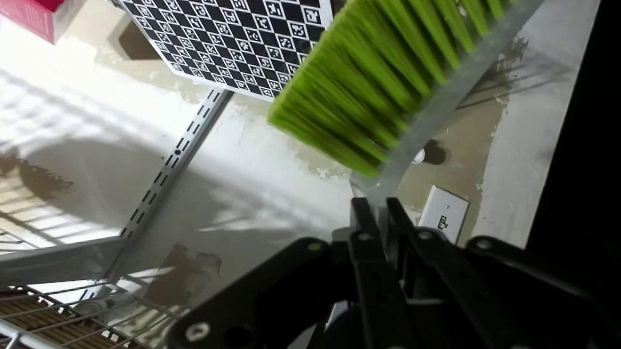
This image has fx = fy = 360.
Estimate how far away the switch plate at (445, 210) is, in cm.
61.2
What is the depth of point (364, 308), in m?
0.08
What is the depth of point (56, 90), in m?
0.58
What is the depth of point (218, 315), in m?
0.09
